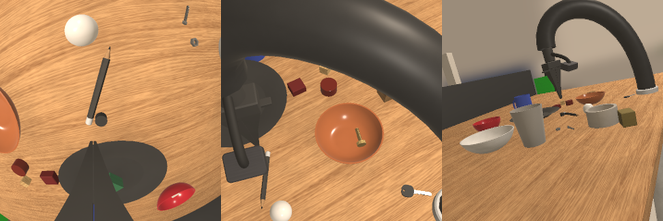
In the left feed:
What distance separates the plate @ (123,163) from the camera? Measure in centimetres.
23 cm.
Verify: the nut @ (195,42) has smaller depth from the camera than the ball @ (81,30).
Nope.
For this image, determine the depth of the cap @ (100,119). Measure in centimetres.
18 cm.
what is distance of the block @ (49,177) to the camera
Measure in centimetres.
22 cm.
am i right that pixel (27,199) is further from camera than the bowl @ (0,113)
Yep.
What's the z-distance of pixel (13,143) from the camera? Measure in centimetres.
17 cm.
